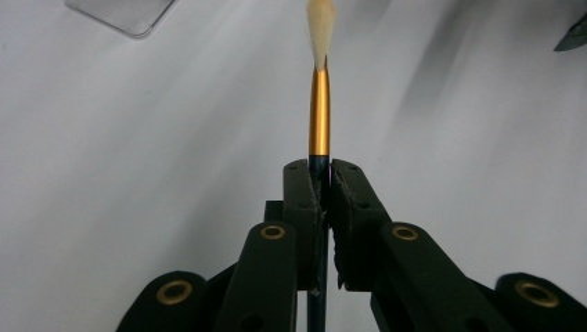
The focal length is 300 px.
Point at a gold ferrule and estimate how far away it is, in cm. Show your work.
Pixel: (320, 85)
Opposite edges: (319, 71), (319, 154)
Apparent size = 154 - 71 = 83 px
Real size ≈ 2.7 cm
Distance from the camera = focal length · real size / apparent size = 300 · 2.7 / 83 = 9.8 cm
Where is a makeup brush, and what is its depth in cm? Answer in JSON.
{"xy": [320, 111], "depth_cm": 9.6}
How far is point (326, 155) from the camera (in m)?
0.097
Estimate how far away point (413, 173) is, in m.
0.190
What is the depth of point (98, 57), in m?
0.187
